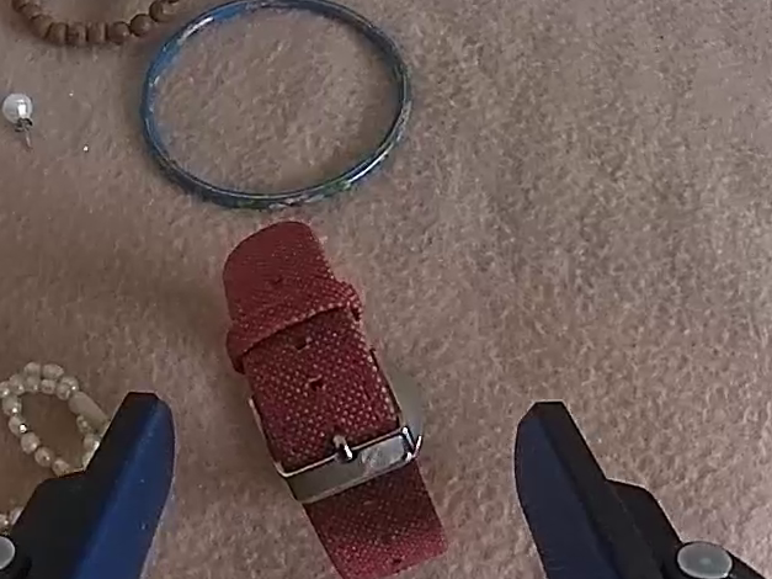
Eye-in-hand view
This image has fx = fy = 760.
Please, the length of the red-strap watch near (x=340, y=435)?
My estimate is 6.2 centimetres.

What gripper opening do I need for the red-strap watch near (x=340, y=435)?
I'd say 1.9 centimetres.

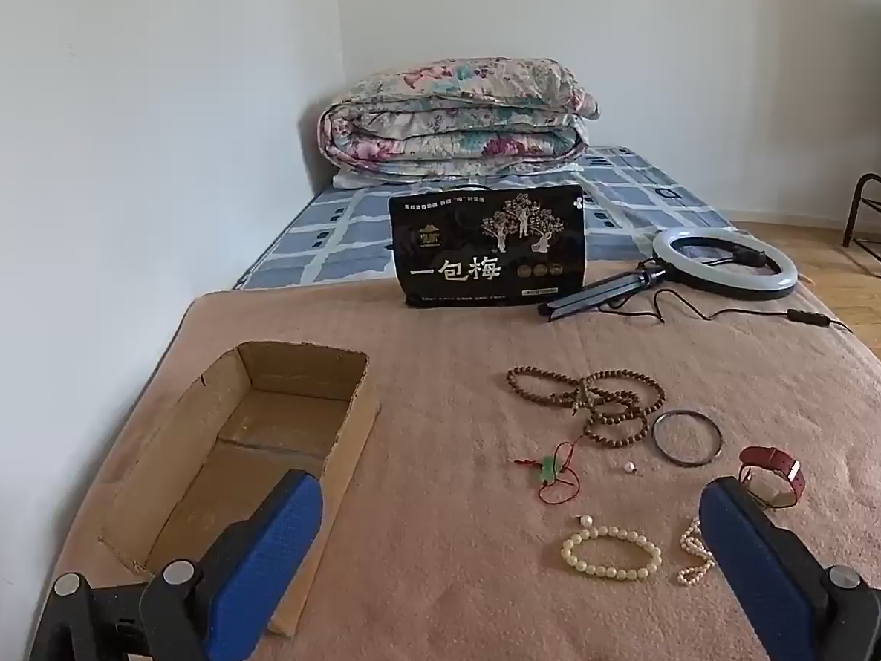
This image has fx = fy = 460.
Please, the length of the black snack bag near (x=465, y=248)?
My estimate is 23.6 centimetres.

